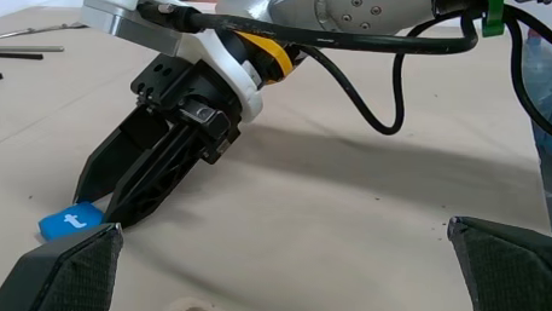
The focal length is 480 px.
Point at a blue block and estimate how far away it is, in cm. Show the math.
Location: (79, 218)
Edges: (40, 229), (101, 211)
Size in the image = sqrt((101 - 40)^2 + (229 - 211)^2) = 64 px
Real size: about 3.2 cm
Depth = focal length * real size / size in the image = 480 * 3.2 / 64 = 24.0 cm
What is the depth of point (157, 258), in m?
0.24
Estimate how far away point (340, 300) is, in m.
0.21
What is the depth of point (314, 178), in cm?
29.7
